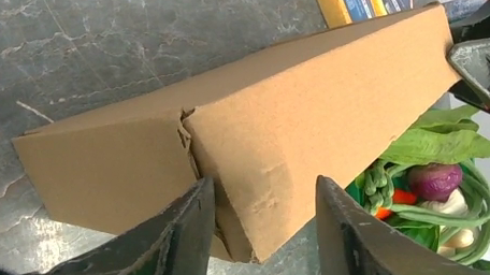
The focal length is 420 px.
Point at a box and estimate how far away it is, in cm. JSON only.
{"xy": [311, 105], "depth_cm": 18.7}
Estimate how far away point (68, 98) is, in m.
0.294
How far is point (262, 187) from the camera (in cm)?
15.9
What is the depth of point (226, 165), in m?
0.148
